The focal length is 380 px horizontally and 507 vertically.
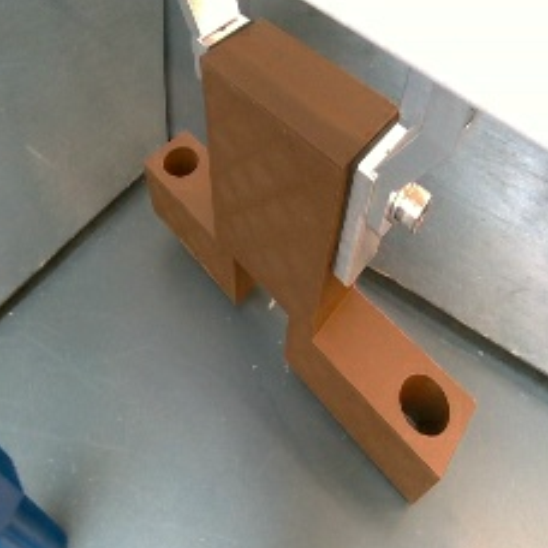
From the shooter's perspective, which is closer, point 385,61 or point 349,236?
point 349,236

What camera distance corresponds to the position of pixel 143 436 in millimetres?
174

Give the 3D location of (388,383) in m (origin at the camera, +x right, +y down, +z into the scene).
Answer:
(0.049, 0.035, 0.163)

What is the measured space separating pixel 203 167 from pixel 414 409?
149mm

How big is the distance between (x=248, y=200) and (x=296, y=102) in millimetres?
37

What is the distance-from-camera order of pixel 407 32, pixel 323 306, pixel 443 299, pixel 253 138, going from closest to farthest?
1. pixel 407 32
2. pixel 253 138
3. pixel 323 306
4. pixel 443 299

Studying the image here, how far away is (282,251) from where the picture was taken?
0.487 ft

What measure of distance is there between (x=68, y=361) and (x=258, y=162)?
0.133 meters

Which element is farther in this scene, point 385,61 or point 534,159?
point 385,61

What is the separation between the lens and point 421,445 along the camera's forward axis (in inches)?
5.90

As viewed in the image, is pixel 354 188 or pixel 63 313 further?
pixel 63 313

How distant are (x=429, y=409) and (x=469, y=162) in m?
0.100

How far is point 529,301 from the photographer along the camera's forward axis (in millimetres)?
189

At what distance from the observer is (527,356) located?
0.188m

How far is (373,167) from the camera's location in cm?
11.3

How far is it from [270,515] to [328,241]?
0.092 m

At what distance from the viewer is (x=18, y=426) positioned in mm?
174

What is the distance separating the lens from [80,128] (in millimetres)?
231

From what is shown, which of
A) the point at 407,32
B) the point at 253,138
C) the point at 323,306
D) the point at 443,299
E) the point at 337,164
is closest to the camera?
the point at 407,32

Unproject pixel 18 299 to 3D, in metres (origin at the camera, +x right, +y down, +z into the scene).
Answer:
(-0.148, 0.011, 0.211)

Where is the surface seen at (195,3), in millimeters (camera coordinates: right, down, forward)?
(-29, -74, 135)

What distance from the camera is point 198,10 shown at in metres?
0.137

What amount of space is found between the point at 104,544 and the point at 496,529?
0.531ft
